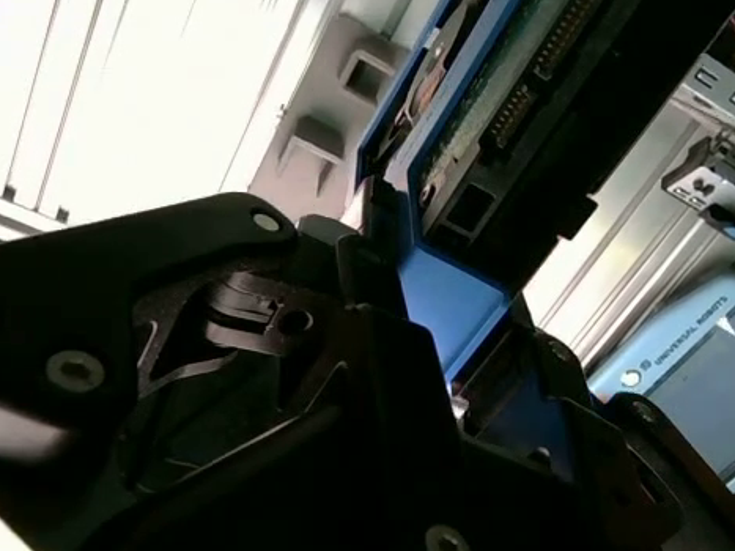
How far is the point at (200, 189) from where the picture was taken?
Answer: The camera is 48 centimeters from the point at (200, 189).
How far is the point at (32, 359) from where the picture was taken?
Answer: The camera is 7 centimeters from the point at (32, 359).
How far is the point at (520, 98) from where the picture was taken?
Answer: The camera is 12 centimeters from the point at (520, 98).
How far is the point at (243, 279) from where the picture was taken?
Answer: The camera is 10 centimeters from the point at (243, 279).
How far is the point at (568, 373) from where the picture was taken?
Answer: The camera is 12 centimeters from the point at (568, 373).
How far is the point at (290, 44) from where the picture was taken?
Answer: The camera is 43 centimeters from the point at (290, 44).
